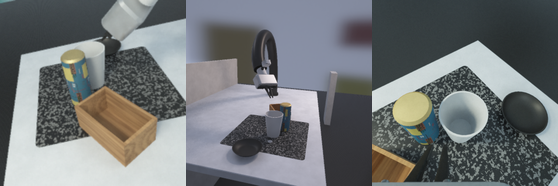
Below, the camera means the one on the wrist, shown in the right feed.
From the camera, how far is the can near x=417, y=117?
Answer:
17.4 cm
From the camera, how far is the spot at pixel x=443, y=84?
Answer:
36.8 cm
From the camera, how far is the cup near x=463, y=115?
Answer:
30.2 cm
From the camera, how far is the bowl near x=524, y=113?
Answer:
33.8 cm
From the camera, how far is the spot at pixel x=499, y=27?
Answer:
206.8 cm
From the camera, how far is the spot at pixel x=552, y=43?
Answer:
195.5 cm
